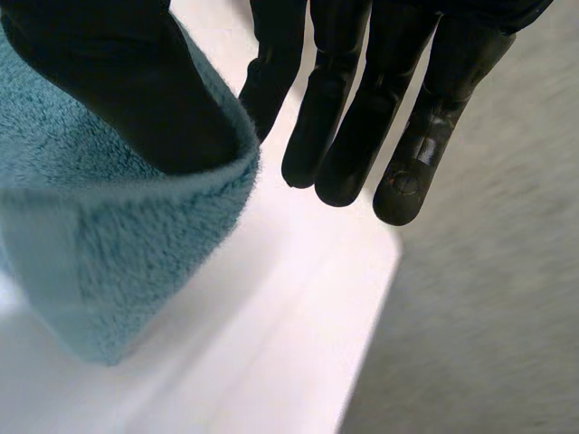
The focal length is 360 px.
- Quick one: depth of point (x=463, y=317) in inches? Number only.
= 29.6
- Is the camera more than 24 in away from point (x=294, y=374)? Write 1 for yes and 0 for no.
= 0
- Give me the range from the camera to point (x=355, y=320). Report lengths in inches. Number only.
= 20.6
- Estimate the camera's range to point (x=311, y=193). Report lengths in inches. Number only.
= 23.9
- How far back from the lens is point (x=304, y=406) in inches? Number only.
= 16.0
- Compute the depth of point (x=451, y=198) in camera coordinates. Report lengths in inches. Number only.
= 26.3
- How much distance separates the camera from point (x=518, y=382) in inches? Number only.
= 29.6
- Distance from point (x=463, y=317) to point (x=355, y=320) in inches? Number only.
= 14.3
